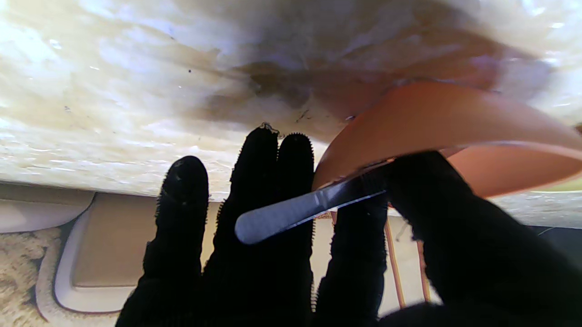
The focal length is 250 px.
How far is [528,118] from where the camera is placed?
0.069 m

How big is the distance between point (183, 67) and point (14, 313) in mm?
299

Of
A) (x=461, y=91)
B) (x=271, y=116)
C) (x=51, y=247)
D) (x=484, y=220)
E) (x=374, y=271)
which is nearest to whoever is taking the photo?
(x=484, y=220)

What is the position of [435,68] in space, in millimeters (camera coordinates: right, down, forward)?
(59, -36, 94)

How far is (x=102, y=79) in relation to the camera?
0.344 ft

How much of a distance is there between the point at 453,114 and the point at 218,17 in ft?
0.246

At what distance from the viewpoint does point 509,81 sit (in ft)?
0.327

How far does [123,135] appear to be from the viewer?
15.5 centimetres

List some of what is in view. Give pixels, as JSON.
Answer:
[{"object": "tweezers", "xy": [301, 210]}]

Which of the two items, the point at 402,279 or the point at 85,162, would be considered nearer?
the point at 85,162

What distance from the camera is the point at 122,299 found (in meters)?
0.264

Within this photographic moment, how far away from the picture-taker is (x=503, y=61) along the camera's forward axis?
3.53 inches

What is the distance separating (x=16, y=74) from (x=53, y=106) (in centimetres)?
2.5

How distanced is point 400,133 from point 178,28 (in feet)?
0.253

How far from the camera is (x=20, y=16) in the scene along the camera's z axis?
0.249ft

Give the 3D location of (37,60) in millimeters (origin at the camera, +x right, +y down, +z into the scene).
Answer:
(-93, -39, 94)

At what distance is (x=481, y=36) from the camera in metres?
0.080

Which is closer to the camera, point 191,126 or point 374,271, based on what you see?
point 374,271
